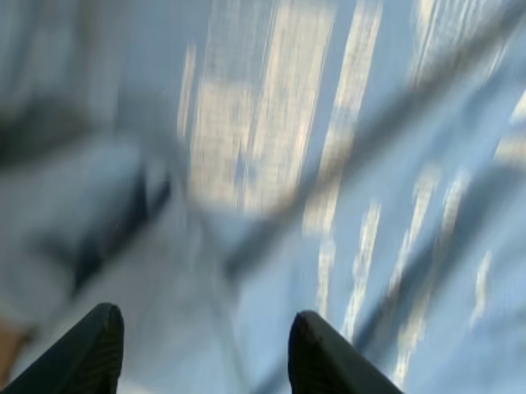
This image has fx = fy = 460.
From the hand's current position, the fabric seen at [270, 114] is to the right.
